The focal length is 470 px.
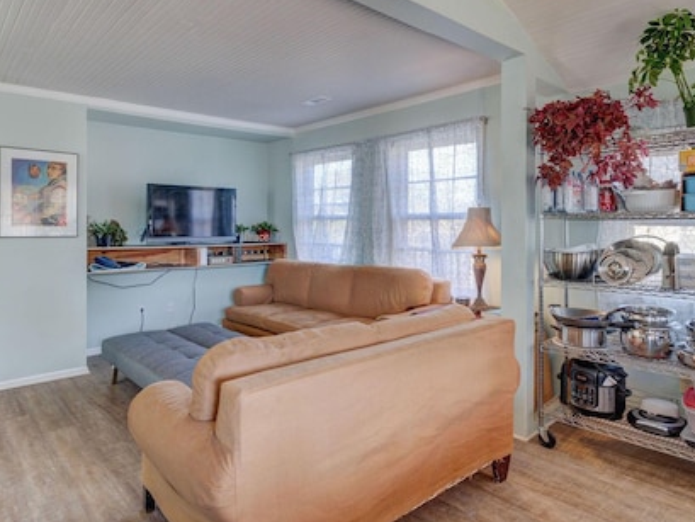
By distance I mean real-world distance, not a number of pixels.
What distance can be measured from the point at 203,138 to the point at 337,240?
6.59 ft

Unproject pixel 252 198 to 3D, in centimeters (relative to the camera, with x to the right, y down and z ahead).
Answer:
(-121, -82, 601)

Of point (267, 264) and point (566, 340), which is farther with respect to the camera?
point (267, 264)

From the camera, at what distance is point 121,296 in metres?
4.93

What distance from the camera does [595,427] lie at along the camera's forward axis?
107 inches

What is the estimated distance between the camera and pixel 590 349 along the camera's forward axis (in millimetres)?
2643

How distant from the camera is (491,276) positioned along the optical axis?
12.8ft

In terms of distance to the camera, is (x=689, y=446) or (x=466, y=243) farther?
(x=466, y=243)

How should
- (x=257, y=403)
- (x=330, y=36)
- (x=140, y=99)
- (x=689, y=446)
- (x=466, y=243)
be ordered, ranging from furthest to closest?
1. (x=140, y=99)
2. (x=466, y=243)
3. (x=330, y=36)
4. (x=689, y=446)
5. (x=257, y=403)

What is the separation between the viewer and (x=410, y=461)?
6.38ft

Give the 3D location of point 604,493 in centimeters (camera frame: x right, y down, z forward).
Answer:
(124, 112, 234)

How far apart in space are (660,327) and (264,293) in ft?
12.3

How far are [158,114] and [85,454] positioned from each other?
3142 mm

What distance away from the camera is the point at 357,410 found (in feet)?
5.64

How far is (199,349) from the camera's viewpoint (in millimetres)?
3474

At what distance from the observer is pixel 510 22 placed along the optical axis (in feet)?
8.84

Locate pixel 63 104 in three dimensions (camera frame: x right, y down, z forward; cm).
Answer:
(-244, -136, 402)

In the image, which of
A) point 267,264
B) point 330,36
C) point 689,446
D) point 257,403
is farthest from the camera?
point 267,264

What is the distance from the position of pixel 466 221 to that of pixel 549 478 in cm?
189

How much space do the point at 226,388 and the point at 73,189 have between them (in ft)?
11.4

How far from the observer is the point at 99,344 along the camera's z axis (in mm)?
4866

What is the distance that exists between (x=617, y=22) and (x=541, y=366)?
2057mm

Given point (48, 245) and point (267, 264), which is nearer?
point (48, 245)
